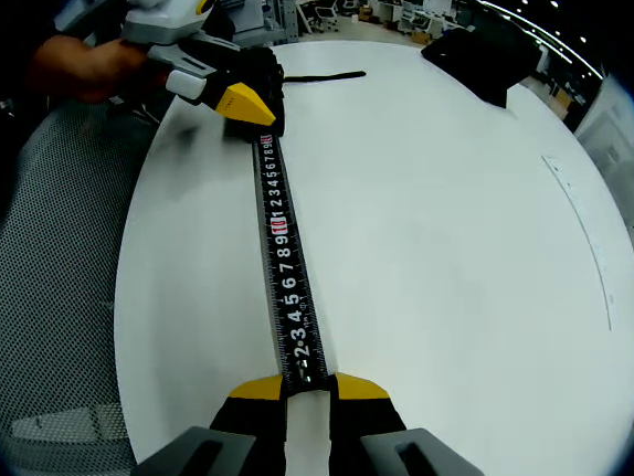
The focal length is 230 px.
- Quick sanity check: the blade at x=282, y=245 more than 34 centimeters out from the camera? (Y/N)
- N.
- What's the 3D distance the blade at x=282, y=245 to the surface at x=369, y=338?
- Straight line: 7.7 centimeters.
- Straight-line distance, the case at x=257, y=72 to the surface at x=145, y=284?
- About 21.1 centimeters apart.
- how far away is the case at x=257, y=72 from the camera in this shot
- The depth is 17.6 centimeters.
- Estimate the camera's range to the surface at x=145, y=284.
- Roughly 14.6 centimeters.
- distance camera the surface at x=282, y=327
- 11.2 centimeters, roughly.
- Estimate how far from the lens the surface at x=425, y=293 is.
- 14.0 centimeters from the camera.
